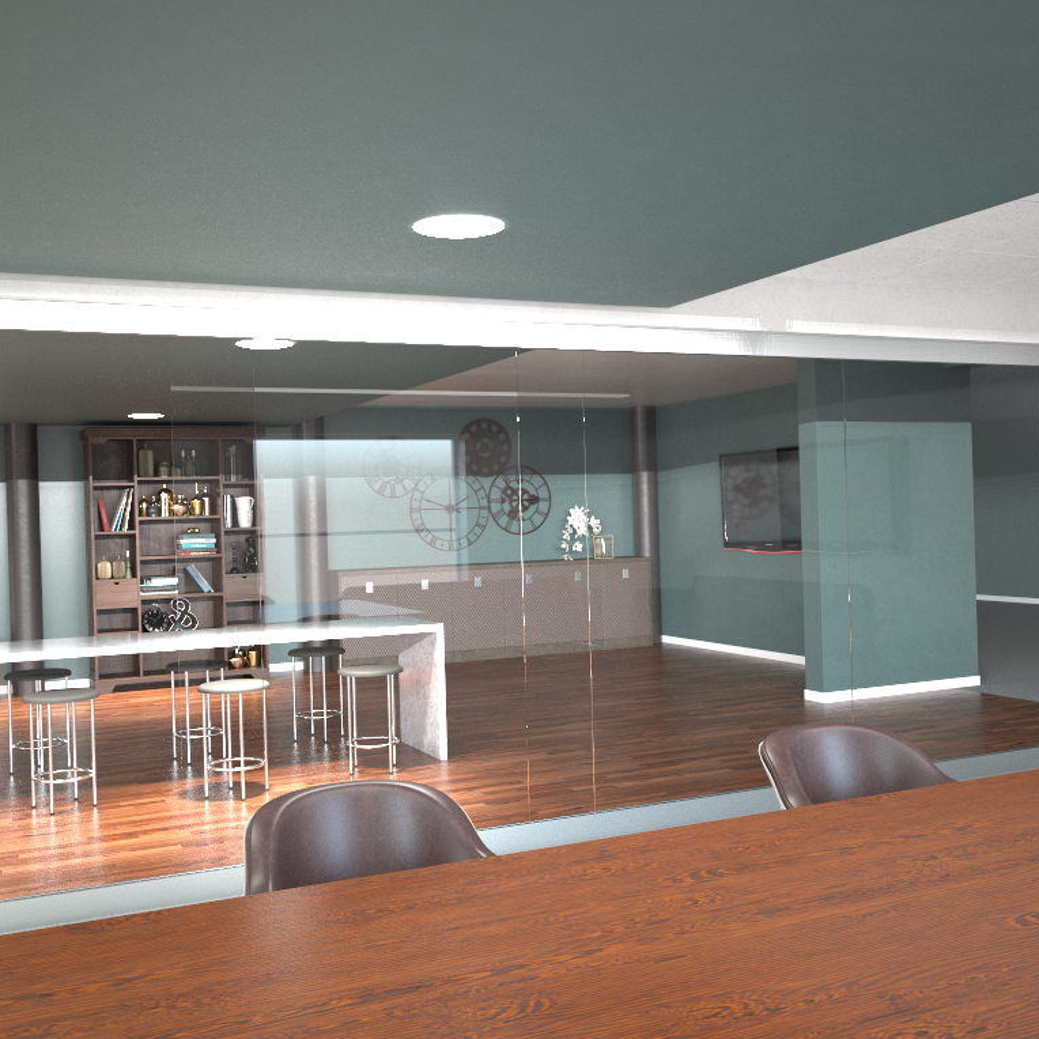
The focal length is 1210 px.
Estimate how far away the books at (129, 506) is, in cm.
923.3
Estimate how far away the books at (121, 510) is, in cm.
921.8
